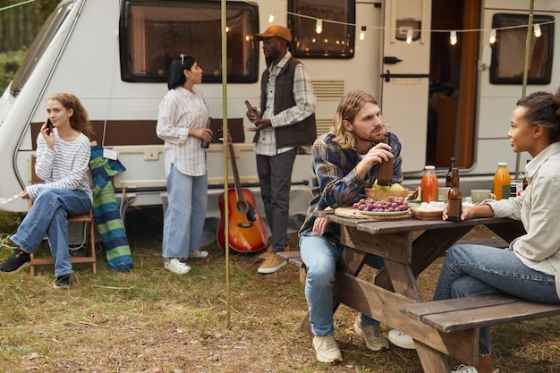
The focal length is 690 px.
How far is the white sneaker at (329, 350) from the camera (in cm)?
358.8
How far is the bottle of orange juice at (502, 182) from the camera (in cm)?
362.9
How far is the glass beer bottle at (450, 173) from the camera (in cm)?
398.2
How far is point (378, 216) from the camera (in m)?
3.244
